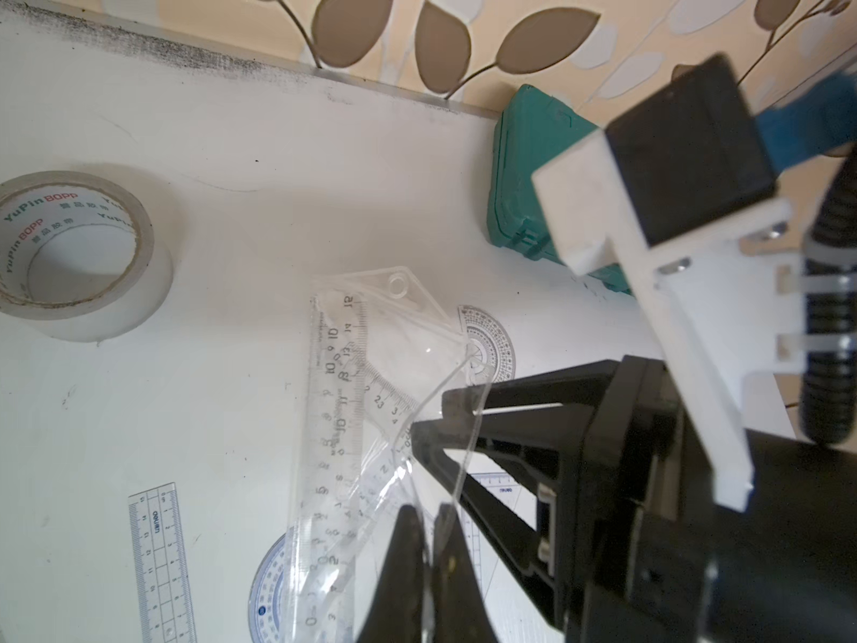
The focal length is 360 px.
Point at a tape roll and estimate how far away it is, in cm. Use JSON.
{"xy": [63, 260], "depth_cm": 26.0}
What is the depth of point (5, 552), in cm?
21.0
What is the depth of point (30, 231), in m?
0.243
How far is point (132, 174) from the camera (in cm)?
29.5
